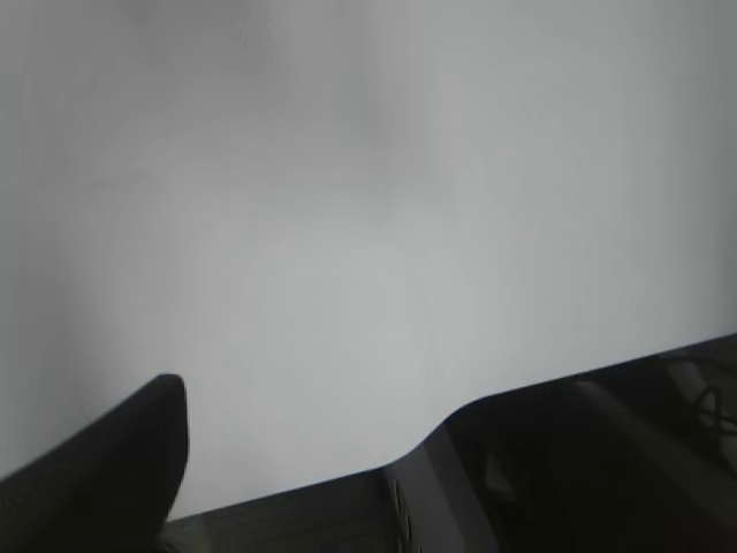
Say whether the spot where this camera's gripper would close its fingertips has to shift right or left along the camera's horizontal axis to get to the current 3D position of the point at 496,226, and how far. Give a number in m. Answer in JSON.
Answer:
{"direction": "right", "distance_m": 0.065}

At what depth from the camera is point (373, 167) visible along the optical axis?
28.4 centimetres

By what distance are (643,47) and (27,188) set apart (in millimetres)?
307

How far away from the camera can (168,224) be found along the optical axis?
0.281m

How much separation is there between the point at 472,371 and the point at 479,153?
118 mm

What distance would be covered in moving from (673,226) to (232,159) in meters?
0.233

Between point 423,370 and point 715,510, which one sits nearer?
point 715,510

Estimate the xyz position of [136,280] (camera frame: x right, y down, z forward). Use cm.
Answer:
(-11.6, 1.1, 28.5)

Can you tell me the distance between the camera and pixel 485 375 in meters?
0.314

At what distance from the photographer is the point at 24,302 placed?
0.283 meters

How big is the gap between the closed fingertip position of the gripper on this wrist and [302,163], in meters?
0.182

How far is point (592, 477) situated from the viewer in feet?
0.344

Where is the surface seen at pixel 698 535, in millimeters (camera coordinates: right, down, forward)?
(43, 36, 74)

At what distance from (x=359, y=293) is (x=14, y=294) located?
170mm

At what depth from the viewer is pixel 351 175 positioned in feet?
0.931

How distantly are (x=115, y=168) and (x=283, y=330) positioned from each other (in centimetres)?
11.4

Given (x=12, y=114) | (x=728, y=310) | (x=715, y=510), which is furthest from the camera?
(x=728, y=310)

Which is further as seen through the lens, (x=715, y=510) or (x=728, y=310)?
(x=728, y=310)

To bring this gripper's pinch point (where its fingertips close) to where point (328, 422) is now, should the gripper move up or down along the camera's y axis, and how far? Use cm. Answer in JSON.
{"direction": "down", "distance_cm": 5.9}

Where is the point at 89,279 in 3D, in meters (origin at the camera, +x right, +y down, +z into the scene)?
(-0.138, 0.011, 0.283)

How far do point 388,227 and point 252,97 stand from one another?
0.092m

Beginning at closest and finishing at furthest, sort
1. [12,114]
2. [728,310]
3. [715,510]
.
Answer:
1. [715,510]
2. [12,114]
3. [728,310]

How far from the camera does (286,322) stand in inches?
11.70

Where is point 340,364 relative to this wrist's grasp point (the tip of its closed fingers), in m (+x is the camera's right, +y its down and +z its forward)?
(-0.017, 0.026, 0.185)

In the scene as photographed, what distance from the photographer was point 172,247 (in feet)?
0.929

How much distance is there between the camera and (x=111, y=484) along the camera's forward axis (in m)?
0.088
